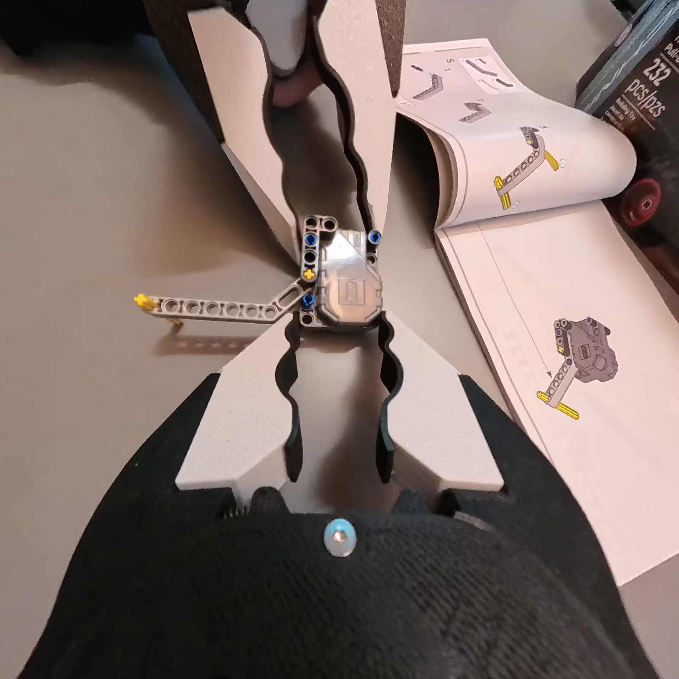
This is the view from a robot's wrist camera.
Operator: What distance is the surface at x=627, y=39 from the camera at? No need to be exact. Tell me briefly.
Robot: That's 0.19 m.
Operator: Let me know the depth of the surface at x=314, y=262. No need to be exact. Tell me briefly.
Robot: Its depth is about 0.12 m.
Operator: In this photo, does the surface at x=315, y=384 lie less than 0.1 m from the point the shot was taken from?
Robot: Nope.
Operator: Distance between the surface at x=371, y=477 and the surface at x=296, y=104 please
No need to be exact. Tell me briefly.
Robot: My estimate is 0.25 m.
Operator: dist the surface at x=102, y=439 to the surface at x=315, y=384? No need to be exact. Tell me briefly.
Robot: Roughly 0.10 m in a straight line.
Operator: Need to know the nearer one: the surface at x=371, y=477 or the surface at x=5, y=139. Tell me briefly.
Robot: The surface at x=371, y=477 is in front.
